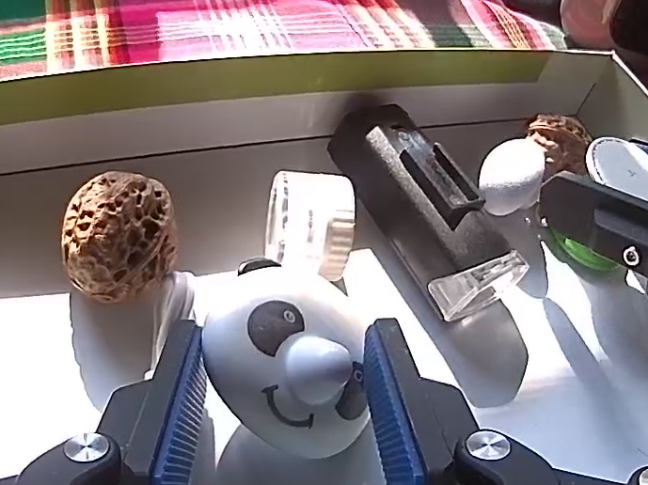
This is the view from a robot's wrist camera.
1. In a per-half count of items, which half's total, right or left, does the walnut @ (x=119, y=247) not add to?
right
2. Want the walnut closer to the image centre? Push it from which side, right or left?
left
